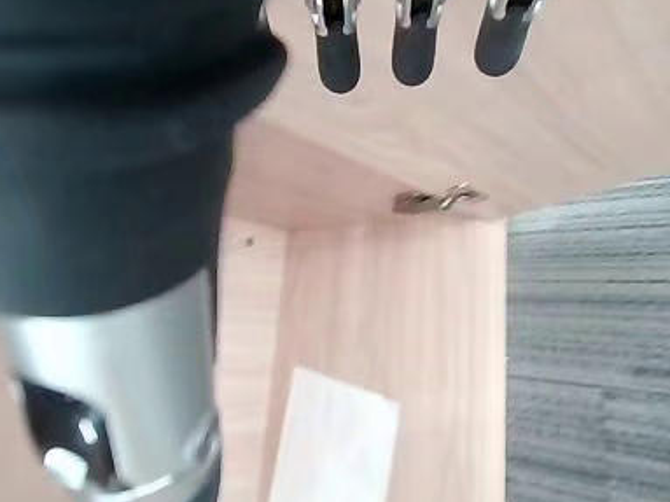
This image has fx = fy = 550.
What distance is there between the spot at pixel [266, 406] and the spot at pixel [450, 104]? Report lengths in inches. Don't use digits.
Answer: seventeen inches
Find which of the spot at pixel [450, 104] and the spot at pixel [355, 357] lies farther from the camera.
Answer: the spot at pixel [355, 357]
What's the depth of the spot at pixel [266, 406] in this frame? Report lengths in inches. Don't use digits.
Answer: twenty-six inches
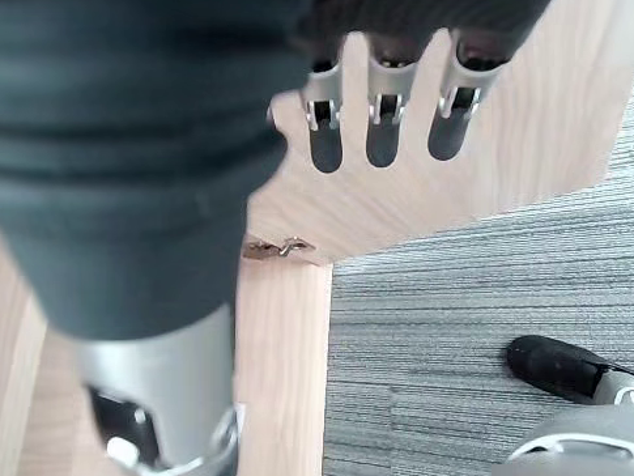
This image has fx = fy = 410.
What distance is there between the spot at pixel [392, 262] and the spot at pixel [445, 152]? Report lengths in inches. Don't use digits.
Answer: eighteen inches
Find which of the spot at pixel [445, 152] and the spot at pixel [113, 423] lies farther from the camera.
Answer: the spot at pixel [445, 152]
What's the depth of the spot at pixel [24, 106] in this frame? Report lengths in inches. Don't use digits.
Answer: two inches
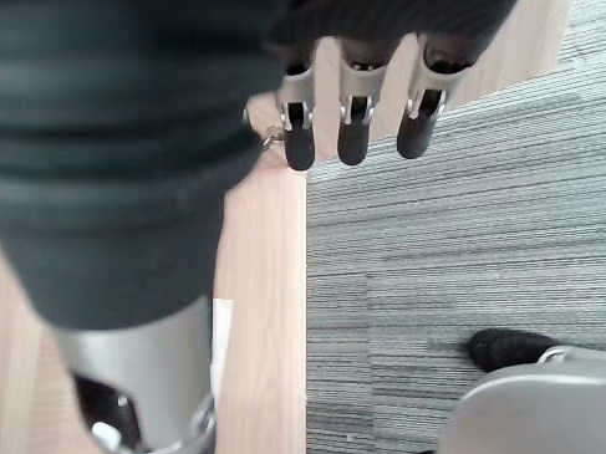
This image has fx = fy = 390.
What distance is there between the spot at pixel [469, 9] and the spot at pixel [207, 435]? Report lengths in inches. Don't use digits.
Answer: four inches
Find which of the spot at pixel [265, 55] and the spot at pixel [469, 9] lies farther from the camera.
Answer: the spot at pixel [469, 9]
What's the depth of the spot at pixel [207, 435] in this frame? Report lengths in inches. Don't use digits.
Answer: three inches
